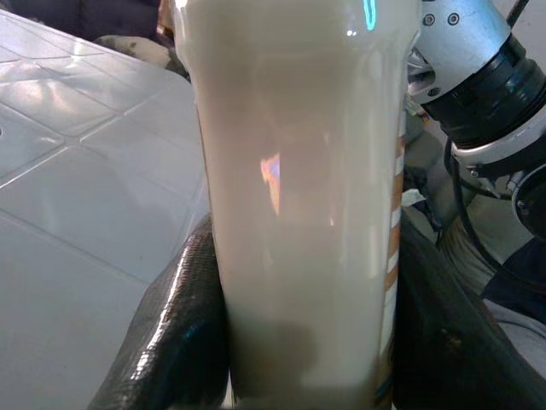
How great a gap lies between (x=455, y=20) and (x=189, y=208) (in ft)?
0.642

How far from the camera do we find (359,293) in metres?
0.057

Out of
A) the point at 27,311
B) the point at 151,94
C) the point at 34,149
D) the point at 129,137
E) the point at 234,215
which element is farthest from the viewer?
the point at 151,94

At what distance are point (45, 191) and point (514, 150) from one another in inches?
10.85

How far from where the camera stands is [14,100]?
277 millimetres

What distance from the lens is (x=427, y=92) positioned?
0.650 feet

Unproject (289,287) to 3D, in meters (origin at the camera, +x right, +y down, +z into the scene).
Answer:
(0.002, 0.013, 0.056)

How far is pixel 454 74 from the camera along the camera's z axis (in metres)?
0.187

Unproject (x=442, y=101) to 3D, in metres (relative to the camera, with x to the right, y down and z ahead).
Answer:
(0.098, -0.060, 0.201)

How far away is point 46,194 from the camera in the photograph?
19.9cm

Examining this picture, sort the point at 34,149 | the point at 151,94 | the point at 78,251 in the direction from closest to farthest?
the point at 78,251 < the point at 34,149 < the point at 151,94

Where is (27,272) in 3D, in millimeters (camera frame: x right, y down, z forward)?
(-106, 30, 148)

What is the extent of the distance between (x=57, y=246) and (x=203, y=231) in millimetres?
136

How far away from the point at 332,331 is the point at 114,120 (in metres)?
0.328

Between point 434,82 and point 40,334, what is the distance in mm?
219

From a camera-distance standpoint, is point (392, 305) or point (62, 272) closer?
point (392, 305)

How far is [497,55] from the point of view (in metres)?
0.183

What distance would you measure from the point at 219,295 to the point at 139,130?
308mm

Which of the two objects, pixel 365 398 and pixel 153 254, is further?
pixel 153 254

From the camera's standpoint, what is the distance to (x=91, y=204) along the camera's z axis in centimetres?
20.8

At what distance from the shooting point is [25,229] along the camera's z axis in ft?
0.556

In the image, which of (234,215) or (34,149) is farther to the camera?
(34,149)

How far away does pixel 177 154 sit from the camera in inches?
12.67
